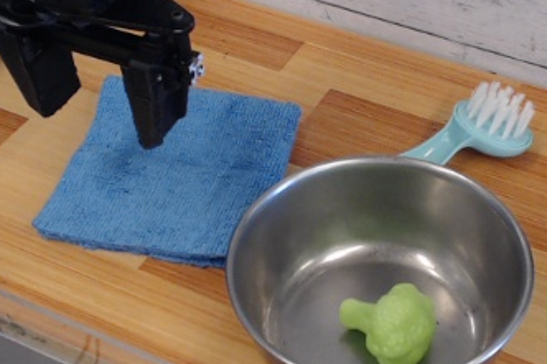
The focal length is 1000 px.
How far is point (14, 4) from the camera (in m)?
0.414
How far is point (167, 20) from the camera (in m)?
0.385
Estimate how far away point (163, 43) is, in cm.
39.3
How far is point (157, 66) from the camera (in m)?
0.393
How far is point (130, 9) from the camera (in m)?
0.391
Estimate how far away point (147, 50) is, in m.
0.395
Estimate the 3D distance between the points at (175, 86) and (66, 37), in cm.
4.9
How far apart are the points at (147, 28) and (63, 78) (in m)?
0.084
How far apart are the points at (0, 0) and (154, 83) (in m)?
0.079
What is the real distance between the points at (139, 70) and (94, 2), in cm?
3.1
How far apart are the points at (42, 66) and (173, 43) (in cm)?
7.7
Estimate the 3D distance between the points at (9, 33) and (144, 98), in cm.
6.4
